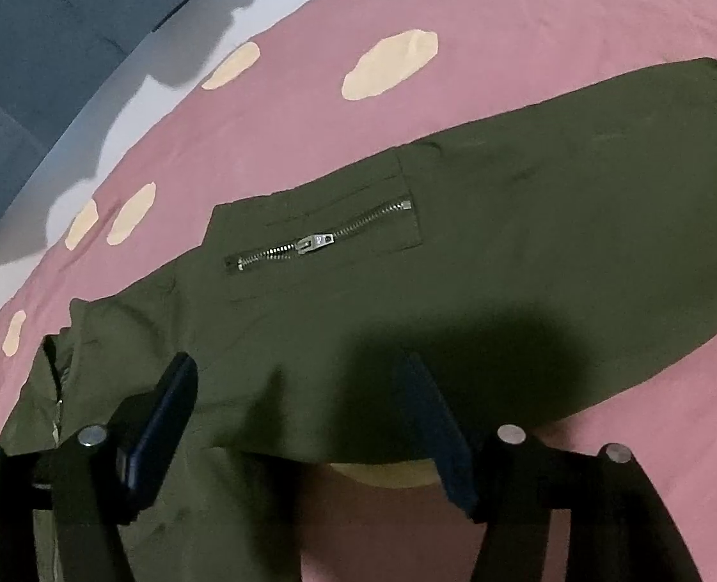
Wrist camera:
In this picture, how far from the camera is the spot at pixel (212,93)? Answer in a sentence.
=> The spot at pixel (212,93) is at a depth of 48.9 cm.
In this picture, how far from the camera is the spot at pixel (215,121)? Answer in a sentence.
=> The spot at pixel (215,121) is at a depth of 43.6 cm.
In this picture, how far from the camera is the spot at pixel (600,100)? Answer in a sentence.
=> The spot at pixel (600,100) is at a depth of 17.2 cm.
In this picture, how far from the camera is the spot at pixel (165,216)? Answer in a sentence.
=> The spot at pixel (165,216) is at a depth of 38.9 cm.
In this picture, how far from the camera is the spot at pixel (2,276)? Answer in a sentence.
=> The spot at pixel (2,276) is at a depth of 77.0 cm.
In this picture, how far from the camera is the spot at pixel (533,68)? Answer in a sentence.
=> The spot at pixel (533,68) is at a depth of 21.9 cm.
